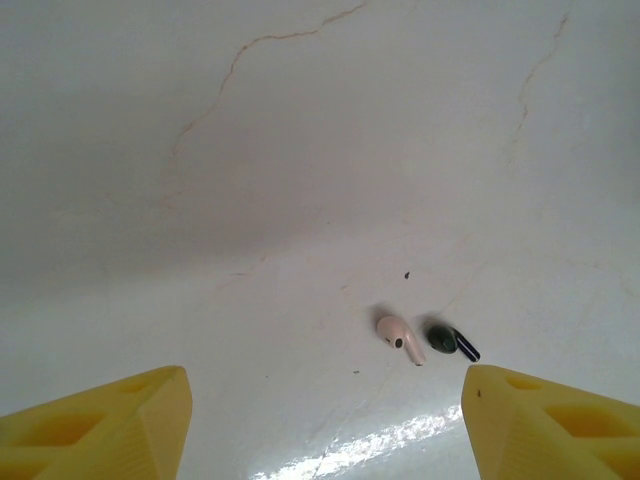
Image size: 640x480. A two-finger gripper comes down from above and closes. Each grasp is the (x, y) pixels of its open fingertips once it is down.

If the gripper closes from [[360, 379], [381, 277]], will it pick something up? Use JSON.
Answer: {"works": false, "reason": "slips"}

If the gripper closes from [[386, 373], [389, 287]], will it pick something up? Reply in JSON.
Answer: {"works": true}

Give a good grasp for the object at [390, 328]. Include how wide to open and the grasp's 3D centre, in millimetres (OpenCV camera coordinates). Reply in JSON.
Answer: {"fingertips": [[393, 367], [396, 293]], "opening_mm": 37, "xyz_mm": [37, 47, 198]}

